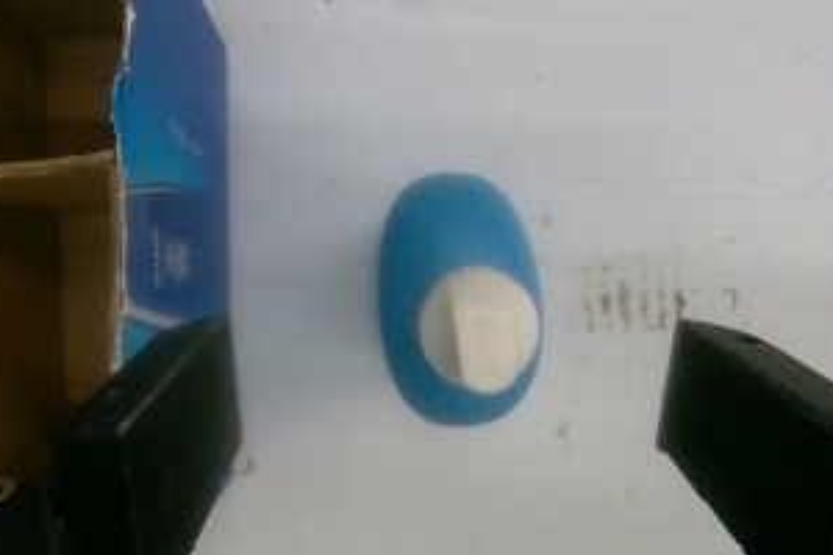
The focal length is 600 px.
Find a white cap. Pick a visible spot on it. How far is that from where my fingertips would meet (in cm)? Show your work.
Where the fingertips would meet: at (446, 367), depth ≈ 11.2 cm
White cap: at (478, 314), depth ≈ 15.8 cm
Ahead = object depth − fingertip depth = 15.8 − 11.2 = 4.6 cm
Right of the fingertips ≈ 1.3 cm
Down from the fingertips ≈ -1.1 cm
Distance = √(ahead² + right² + down²) = √(4.6² + 1.3² + (-1.1)²) = 4.9 cm
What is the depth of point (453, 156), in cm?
34.6
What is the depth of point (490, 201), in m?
0.195
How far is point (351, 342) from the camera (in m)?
0.354
